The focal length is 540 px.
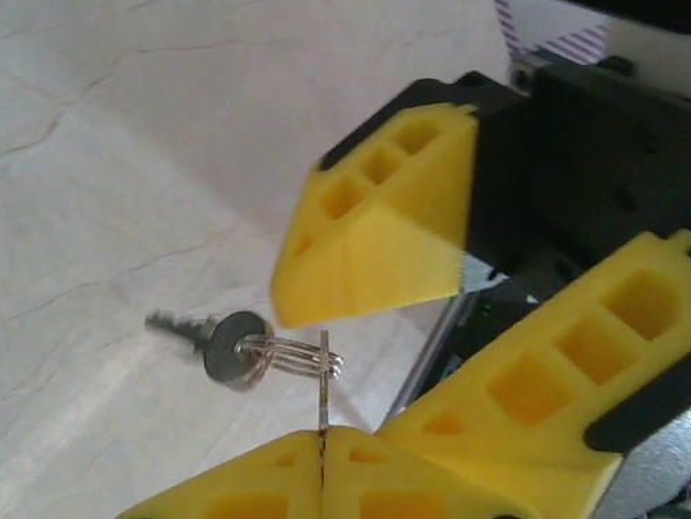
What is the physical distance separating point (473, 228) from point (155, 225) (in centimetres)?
13.0

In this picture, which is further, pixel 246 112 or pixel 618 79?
pixel 246 112

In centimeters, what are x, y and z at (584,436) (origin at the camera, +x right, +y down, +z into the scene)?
(3.5, 2.6, 8.1)

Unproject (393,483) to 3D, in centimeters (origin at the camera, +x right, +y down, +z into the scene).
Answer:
(0.6, 2.9, 7.1)

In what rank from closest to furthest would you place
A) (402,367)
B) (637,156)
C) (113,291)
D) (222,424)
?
(637,156)
(113,291)
(222,424)
(402,367)

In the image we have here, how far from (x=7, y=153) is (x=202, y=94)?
8.9cm

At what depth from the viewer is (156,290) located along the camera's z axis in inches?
8.43

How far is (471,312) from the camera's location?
16.65 inches

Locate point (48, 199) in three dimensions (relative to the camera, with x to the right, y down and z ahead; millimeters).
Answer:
(-103, -21, 181)

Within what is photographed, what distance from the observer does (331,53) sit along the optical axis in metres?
0.312

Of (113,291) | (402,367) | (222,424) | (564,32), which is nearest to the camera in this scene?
(113,291)

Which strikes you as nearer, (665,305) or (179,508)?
(179,508)

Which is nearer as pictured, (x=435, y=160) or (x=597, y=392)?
(x=597, y=392)

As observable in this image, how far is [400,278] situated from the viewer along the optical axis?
0.461ft

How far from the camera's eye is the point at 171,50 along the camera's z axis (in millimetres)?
224

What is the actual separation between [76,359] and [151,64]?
0.120 m

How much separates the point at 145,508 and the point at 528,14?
0.625 m

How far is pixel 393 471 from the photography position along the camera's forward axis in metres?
0.074

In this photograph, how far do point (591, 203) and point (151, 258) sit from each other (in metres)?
0.159

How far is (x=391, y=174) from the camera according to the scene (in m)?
0.129

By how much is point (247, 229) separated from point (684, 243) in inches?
7.57

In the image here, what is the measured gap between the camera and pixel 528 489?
0.276 ft

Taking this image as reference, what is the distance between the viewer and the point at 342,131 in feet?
1.041
